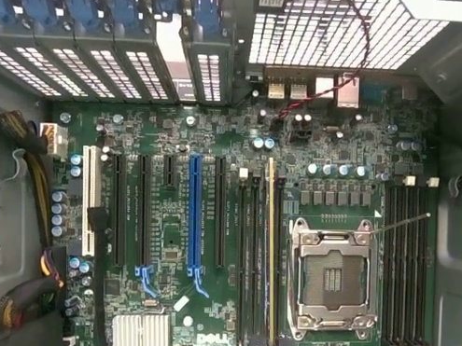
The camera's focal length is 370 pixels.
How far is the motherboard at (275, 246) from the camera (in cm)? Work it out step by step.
Actual span ~ 30.6 cm
Endpoints: (69, 261), (435, 236)
Apparent span = sqrt((435 - 69)**2 + (261 - 236)**2) = 367 px
Depth = focal length * actual span / apparent span = 370 * 30.6 / 367 = 30.9 cm
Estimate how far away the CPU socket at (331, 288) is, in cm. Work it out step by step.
Actual span ~ 8.3 cm
Endpoints: (331, 329), (333, 230)
Apparent span = sqrt((333 - 331)**2 + (329 - 230)**2) = 99 px
Depth = focal length * actual span / apparent span = 370 * 8.3 / 99 = 31.0 cm
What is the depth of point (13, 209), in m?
0.256
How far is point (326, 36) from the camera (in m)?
0.225
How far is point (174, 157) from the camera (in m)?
0.291
